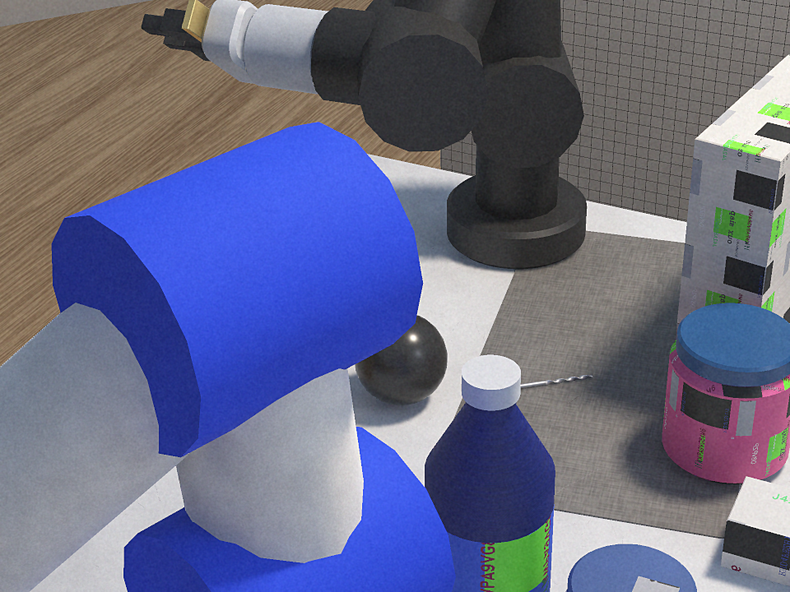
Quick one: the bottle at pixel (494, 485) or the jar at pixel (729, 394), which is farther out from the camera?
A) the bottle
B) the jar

B)

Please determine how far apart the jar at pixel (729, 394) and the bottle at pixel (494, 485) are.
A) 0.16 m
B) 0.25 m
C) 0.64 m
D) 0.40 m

B)

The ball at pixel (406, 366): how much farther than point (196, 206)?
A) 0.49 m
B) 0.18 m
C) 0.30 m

A)

